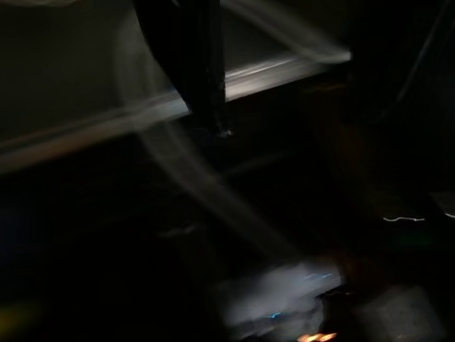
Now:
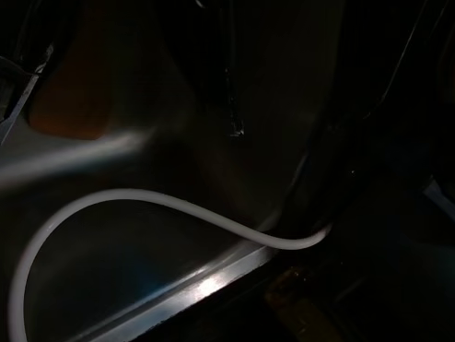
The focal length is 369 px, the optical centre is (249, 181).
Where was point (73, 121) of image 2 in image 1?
out of view
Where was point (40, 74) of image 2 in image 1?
out of view
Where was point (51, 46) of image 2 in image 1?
out of view
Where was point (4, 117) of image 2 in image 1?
out of view
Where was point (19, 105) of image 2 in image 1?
out of view
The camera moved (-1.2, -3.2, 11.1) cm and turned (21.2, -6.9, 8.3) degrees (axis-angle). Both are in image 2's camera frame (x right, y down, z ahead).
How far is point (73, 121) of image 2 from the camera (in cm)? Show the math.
Match in image 1: out of view, so can't triangulate
Estimated depth ≈ 36.4 cm
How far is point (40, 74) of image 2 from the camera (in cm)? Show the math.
Match in image 1: out of view, so can't triangulate
Estimated depth ≈ 31.2 cm
